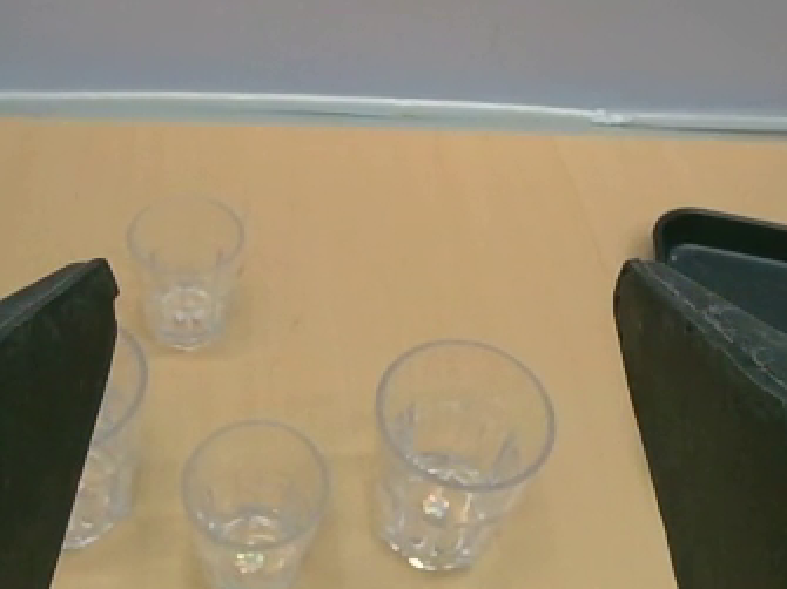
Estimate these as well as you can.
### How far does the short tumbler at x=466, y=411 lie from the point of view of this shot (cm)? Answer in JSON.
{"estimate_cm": 47.3}

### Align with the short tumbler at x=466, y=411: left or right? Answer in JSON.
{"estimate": "right"}

